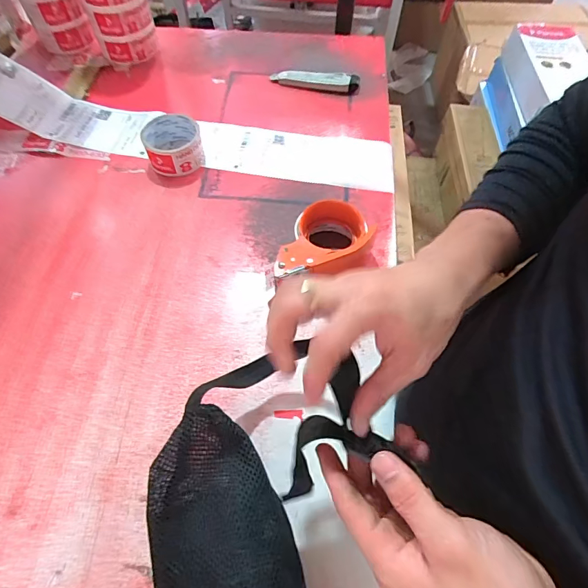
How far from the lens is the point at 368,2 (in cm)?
121.3

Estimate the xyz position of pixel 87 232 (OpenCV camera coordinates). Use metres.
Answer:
(-0.286, -0.085, 0.555)

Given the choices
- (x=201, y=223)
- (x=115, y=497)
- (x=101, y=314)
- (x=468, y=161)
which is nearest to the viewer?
(x=115, y=497)

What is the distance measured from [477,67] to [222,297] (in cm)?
146.4

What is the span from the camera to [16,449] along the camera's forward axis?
414mm

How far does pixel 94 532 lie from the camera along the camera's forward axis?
1.244 ft

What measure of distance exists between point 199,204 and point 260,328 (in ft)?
0.71

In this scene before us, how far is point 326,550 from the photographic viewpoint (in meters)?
0.37

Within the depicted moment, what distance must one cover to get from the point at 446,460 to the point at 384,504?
0.188ft

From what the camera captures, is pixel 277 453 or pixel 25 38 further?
pixel 25 38

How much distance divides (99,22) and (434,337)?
763mm

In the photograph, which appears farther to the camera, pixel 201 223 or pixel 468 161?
pixel 468 161

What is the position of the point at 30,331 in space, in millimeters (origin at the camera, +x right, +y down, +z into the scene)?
(-314, 45, 477)

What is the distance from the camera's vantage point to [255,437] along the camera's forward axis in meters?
0.42

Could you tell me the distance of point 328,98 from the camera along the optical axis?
697 millimetres

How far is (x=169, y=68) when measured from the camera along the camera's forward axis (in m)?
0.73

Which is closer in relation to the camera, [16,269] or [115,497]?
[115,497]

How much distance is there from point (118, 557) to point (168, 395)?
152 millimetres

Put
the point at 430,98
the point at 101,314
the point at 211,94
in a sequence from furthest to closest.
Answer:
the point at 430,98 → the point at 211,94 → the point at 101,314

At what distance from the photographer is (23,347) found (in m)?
0.47

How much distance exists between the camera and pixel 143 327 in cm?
48.3

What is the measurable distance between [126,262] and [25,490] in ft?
0.90

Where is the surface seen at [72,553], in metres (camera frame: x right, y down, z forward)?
(-0.204, 0.240, 0.370)
